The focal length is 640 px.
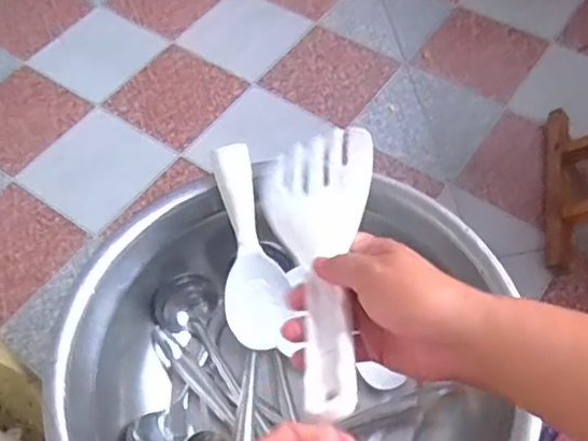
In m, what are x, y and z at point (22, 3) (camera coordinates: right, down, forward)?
(-0.512, -0.407, 1.204)

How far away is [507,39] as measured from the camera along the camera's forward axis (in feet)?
3.676

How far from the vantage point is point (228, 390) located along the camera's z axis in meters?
0.584

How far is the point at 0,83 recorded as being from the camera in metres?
1.096

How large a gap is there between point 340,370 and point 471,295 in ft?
0.285

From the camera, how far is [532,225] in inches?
35.67

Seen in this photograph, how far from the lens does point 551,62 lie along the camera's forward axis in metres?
1.047

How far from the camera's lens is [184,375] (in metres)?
0.593

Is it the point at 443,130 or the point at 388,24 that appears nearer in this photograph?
the point at 443,130

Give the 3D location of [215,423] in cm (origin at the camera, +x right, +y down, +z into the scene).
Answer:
(-7.0, 18.0, 56.7)

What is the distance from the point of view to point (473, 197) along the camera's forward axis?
956mm

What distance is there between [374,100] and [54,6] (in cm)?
63.6

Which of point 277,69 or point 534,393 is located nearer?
point 534,393

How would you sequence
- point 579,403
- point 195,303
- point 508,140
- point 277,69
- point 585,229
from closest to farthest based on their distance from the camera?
point 579,403, point 195,303, point 585,229, point 508,140, point 277,69

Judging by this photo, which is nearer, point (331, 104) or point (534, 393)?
point (534, 393)

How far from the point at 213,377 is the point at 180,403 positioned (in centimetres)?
3.8

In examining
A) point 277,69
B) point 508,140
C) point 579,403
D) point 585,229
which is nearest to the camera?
point 579,403

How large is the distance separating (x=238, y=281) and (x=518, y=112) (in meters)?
0.628

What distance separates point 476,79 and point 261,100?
0.365 meters

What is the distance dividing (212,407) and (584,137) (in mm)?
723

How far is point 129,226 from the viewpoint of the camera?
58.4cm

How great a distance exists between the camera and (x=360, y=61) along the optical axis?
3.668 feet

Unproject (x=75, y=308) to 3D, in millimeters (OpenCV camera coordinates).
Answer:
(-181, 73, 530)
